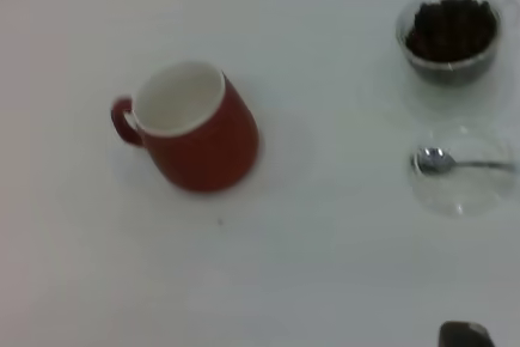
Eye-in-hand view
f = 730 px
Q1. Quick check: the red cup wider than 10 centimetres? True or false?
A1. False

